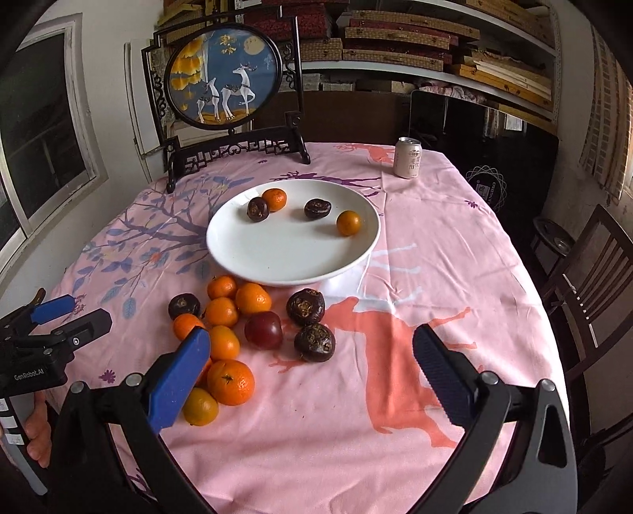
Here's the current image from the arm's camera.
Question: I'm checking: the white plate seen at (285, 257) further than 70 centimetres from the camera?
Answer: nope

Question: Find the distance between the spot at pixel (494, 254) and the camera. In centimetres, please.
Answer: Around 30.7 centimetres.

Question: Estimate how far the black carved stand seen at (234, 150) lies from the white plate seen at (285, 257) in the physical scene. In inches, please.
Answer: It comes to 17.0 inches.

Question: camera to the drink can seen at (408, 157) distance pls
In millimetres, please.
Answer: 481 millimetres from the camera.

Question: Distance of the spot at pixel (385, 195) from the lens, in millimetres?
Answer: About 435 millimetres.

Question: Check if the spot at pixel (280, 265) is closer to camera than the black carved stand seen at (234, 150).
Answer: yep

